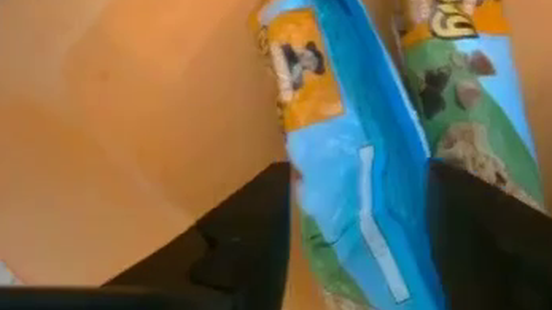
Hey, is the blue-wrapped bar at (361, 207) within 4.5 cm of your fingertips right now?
yes
